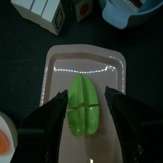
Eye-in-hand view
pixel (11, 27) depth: 0.261 meters
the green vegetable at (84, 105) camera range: 0.160 meters
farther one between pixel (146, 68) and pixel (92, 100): Pixel (146, 68)
